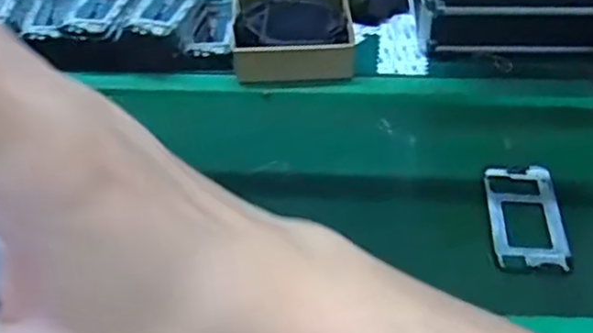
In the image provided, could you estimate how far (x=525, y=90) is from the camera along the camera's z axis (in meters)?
0.895

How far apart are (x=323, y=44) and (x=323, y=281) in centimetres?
74.8

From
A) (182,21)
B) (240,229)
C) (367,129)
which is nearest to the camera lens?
(240,229)

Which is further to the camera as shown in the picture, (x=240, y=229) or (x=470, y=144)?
(x=470, y=144)

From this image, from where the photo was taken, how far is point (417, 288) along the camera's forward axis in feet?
0.752

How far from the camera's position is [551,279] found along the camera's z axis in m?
0.648

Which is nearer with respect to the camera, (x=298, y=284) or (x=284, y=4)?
(x=298, y=284)

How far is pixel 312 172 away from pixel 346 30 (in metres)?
0.246

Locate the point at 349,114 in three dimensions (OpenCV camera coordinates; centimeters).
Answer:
(6.9, -6.8, 85.6)

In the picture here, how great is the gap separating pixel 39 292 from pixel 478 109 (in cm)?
76.1

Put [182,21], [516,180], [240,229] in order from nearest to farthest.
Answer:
[240,229]
[516,180]
[182,21]

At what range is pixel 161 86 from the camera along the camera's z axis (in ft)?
3.011

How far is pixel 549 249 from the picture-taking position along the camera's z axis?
0.674 meters

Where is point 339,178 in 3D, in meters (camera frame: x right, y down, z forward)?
(0.054, 0.015, 0.822)

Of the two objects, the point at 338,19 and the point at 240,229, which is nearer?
the point at 240,229

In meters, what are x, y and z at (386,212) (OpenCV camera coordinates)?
(0.104, 0.053, 0.760)

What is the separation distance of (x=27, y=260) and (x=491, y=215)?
0.622 m

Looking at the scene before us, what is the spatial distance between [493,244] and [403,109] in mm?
242

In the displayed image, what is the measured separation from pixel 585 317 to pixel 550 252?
3.33 inches

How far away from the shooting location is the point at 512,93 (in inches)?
34.99

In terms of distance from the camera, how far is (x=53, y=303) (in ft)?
0.515

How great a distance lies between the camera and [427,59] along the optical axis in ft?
3.088

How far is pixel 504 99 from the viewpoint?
87.9 cm
